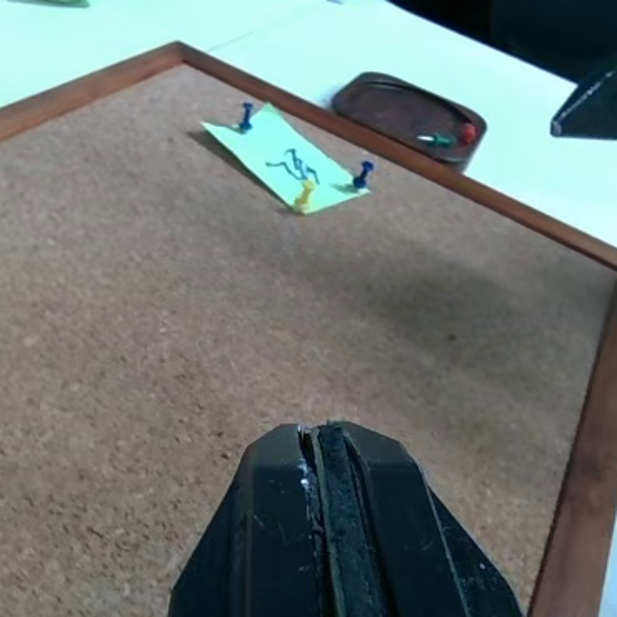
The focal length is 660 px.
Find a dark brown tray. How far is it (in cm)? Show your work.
Pixel: (407, 119)
Endpoints: (347, 84), (477, 146)
Size in pixels = √((477 − 347)² + (146 − 84)²) = 144 px
Physical size ≈ 8.8 cm
Depth = focal length × physical size ÷ size in pixels = 660 × 8.8 ÷ 144 = 40.3 cm
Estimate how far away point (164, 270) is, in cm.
24.4
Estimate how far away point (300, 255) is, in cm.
26.8
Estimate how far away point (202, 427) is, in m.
0.198
